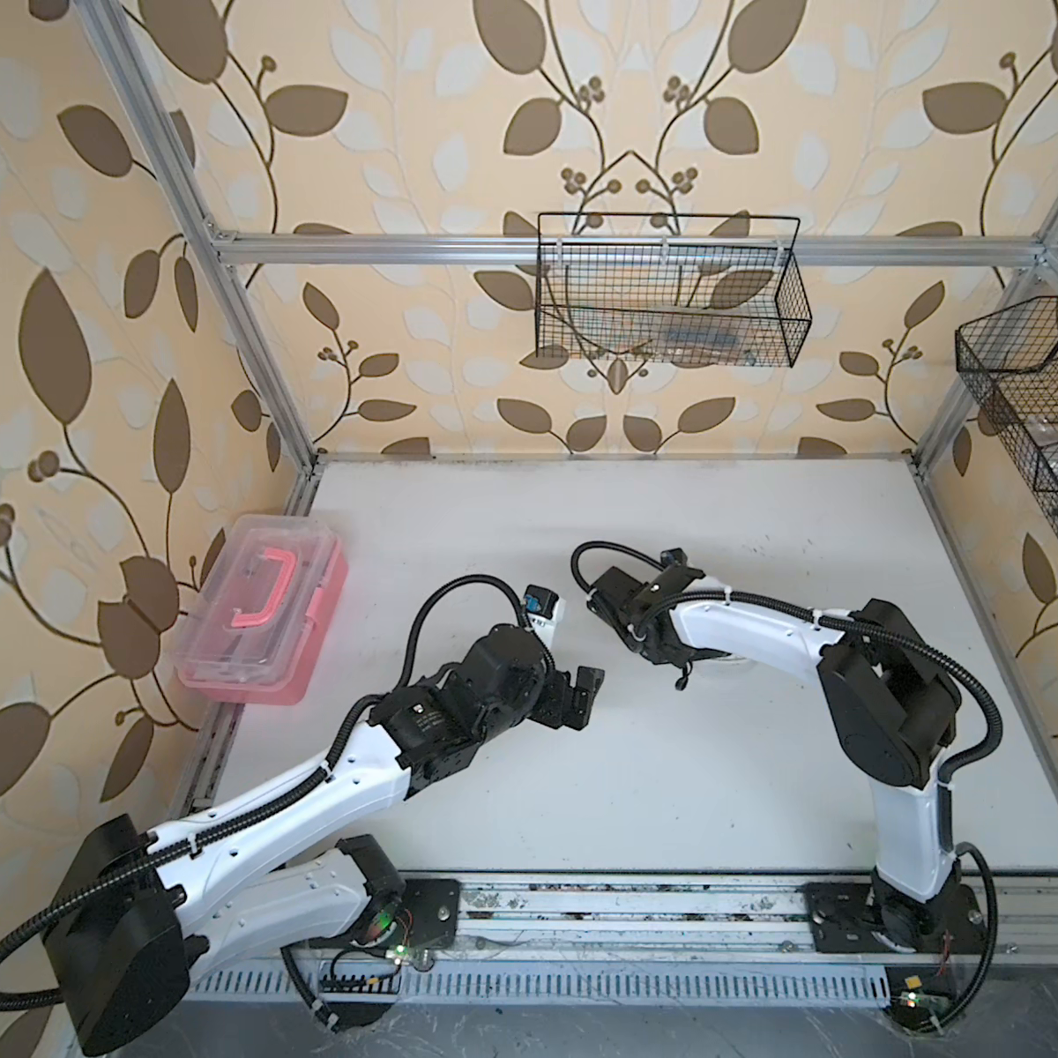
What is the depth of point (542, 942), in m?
0.74
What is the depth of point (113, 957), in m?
0.40
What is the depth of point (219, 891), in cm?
43.6
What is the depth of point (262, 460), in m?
1.15
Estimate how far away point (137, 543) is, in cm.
81.3
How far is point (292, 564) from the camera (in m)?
0.93
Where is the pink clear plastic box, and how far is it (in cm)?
(262, 629), 88.3 cm
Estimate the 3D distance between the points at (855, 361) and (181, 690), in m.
1.15
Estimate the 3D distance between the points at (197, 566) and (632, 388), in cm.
74.2
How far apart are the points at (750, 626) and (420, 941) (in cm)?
52.2
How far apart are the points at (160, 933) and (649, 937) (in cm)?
53.7
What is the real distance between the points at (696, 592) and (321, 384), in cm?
80.4
